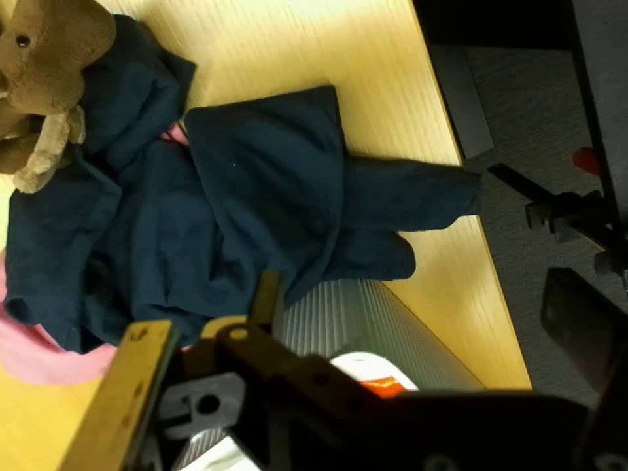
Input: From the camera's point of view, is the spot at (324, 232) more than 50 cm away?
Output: nope
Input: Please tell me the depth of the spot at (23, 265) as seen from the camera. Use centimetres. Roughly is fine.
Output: The depth is 31 cm.
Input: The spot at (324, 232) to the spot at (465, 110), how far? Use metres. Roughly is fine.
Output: Best guess: 0.76 m.
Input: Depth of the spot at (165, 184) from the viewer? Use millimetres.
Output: I'd estimate 340 mm.
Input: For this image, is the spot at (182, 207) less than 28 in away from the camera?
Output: yep
